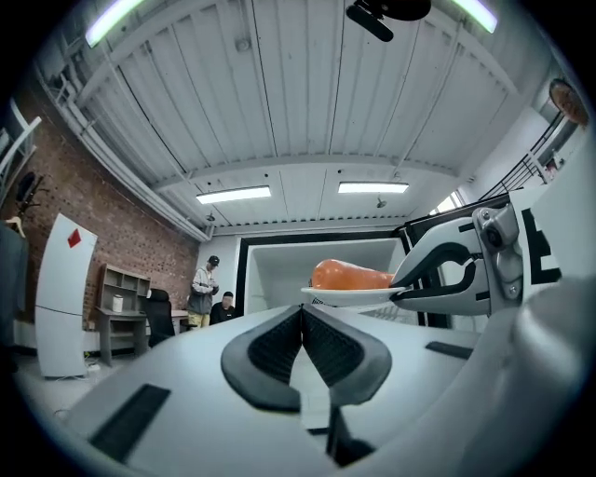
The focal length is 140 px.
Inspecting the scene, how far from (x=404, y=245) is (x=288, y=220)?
3156 mm

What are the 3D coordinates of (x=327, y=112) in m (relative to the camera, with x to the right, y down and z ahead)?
(0.317, -1.414, 1.258)

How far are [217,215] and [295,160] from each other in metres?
2.248

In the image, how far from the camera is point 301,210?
303.0cm

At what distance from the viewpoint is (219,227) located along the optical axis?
3.411 m

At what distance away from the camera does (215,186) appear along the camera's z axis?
2.157 meters

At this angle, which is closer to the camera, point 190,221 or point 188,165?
point 188,165

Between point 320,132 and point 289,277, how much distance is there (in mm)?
1795

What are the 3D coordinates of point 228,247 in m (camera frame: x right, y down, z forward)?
(-1.770, 0.245, 3.311)

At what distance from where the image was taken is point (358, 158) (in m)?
1.774

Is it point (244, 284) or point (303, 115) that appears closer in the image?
point (244, 284)

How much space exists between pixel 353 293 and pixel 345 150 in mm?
2151

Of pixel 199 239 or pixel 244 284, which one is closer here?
pixel 244 284

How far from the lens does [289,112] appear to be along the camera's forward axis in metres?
1.254

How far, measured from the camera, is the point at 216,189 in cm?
222.2

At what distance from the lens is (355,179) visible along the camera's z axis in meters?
2.211

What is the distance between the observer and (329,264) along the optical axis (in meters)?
0.144

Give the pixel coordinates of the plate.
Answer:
[346,296]
